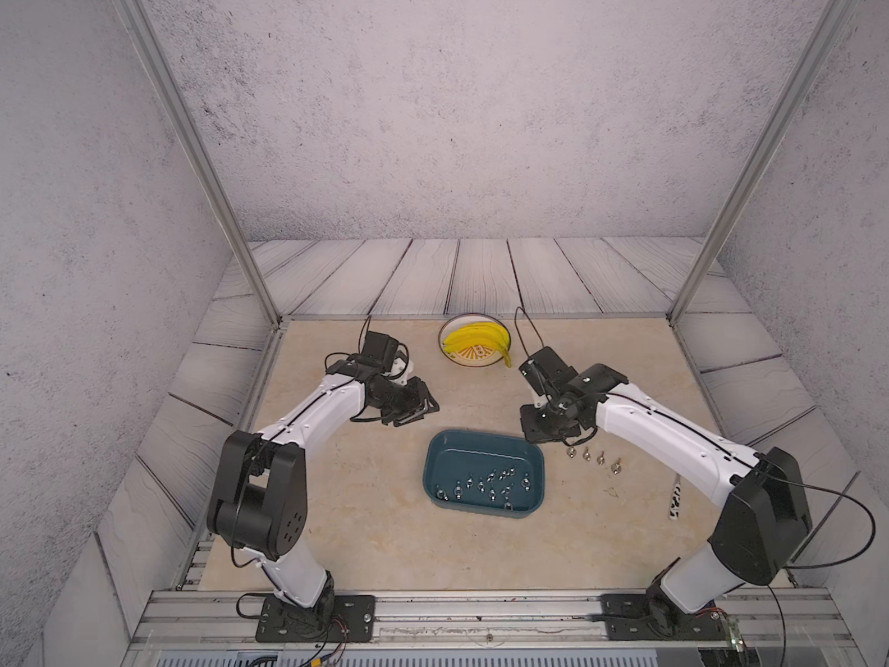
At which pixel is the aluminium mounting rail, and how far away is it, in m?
(755, 621), 0.753 m
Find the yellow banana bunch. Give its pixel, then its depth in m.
(492, 335), 1.118 m
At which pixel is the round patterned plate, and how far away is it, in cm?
(471, 356), 113.4 cm
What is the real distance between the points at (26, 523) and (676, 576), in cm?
87.8
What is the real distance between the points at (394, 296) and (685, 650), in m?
1.00
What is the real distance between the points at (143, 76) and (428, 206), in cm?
57.8
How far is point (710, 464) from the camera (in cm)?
46.7
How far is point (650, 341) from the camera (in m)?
1.19
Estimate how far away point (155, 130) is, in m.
0.80
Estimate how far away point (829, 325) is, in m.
0.76
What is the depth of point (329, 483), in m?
0.92
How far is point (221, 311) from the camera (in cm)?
101.0
